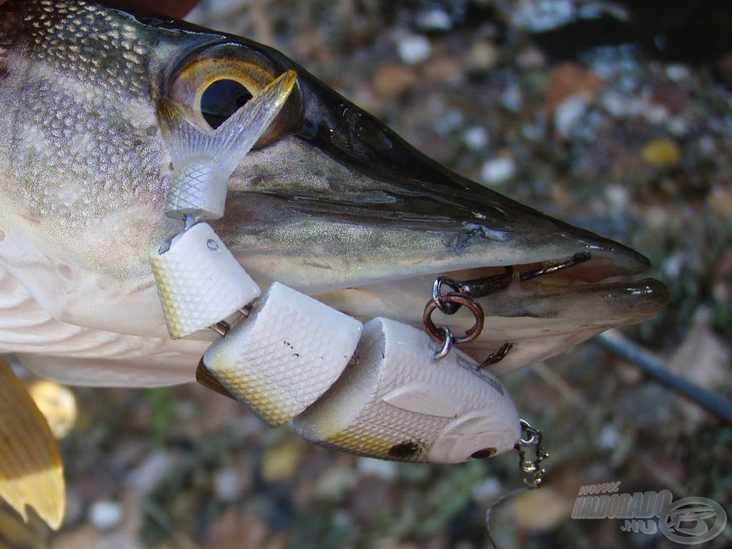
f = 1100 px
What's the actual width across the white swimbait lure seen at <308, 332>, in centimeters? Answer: I'd say 2.3 centimeters.
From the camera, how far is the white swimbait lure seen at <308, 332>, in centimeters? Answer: Maybe 18.9 centimeters.
